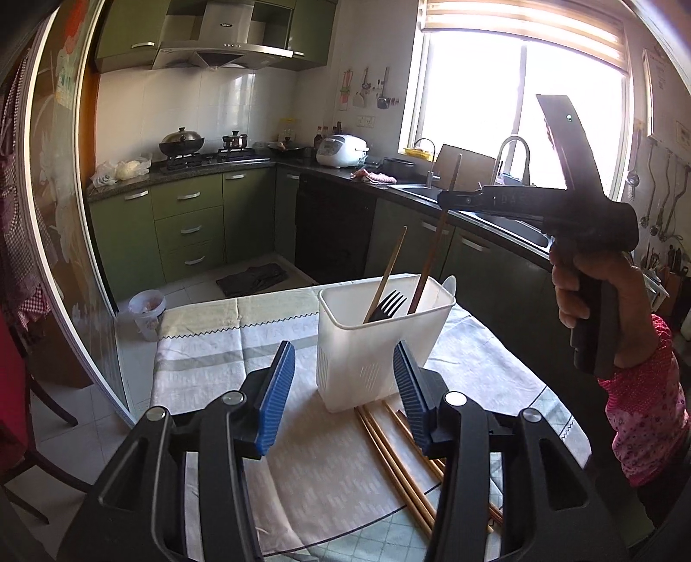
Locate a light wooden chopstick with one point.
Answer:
(387, 272)

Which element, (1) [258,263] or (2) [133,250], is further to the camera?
(1) [258,263]

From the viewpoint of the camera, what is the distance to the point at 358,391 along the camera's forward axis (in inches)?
11.41

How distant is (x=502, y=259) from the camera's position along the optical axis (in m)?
0.829

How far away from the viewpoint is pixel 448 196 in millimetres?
224

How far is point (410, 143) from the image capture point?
62.18 inches

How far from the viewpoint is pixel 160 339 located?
0.355 m

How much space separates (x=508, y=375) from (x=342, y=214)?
113.4cm

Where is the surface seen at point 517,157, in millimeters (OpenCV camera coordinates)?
(988, -717, 1151)

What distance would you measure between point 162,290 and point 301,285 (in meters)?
0.968

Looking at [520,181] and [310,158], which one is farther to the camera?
[310,158]

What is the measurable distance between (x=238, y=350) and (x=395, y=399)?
0.793 ft

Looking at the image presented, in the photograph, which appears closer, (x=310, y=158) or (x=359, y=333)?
(x=359, y=333)

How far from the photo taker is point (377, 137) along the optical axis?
1.650 m

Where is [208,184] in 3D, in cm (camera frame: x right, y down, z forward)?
(-81.8, -59.6, 138.3)

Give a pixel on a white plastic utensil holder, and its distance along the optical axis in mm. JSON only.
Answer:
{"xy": [380, 346], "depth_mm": 252}

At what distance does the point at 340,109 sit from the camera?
1751mm

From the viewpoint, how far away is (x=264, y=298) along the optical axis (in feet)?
1.616

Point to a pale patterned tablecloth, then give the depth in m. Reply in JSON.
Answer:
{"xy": [216, 359], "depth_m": 0.350}

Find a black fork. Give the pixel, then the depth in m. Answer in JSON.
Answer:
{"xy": [389, 304], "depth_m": 0.283}

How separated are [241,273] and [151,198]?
849 mm
